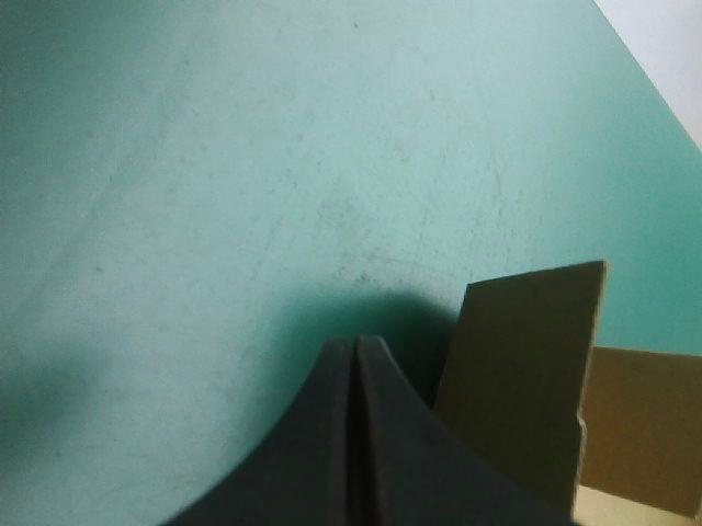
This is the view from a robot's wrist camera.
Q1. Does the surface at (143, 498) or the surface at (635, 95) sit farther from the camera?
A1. The surface at (635, 95).

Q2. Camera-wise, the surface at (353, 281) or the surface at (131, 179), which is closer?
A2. The surface at (131, 179).

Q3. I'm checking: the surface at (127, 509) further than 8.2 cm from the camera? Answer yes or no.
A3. Yes.

